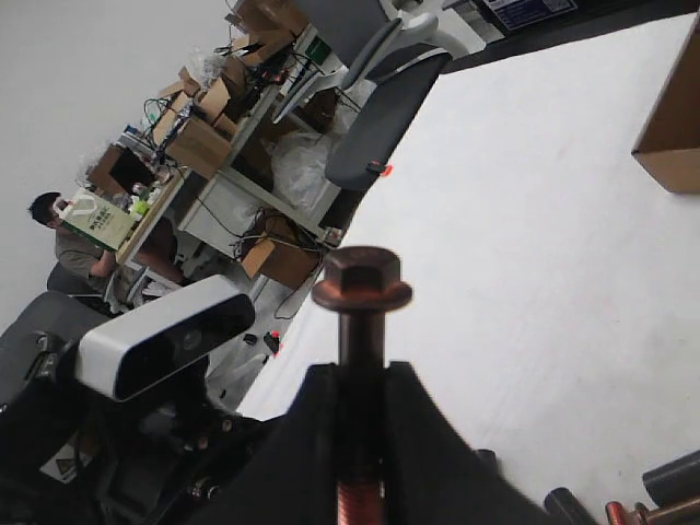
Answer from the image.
[request] How far is the spot at pixel [636, 504] away from the spot at pixel [264, 243]?
1. 2.17 metres
2. 1.05 metres
[reply] 1. 2.17 metres
[request] Compared with the spot at pixel [66, 252], is the spot at pixel [258, 36] farther from the camera?
1. No
2. Yes
[reply] 1. No
[request] Give me the range from the camera to the spot at pixel [264, 228].
1. 1.55 metres
2. 3.72 metres
3. 1.00 metres
4. 2.40 metres
[reply] 4. 2.40 metres
[request] I'd like the distance from the camera to the spot at pixel [636, 504].
1. 0.28 metres
2. 0.47 metres
[reply] 1. 0.28 metres
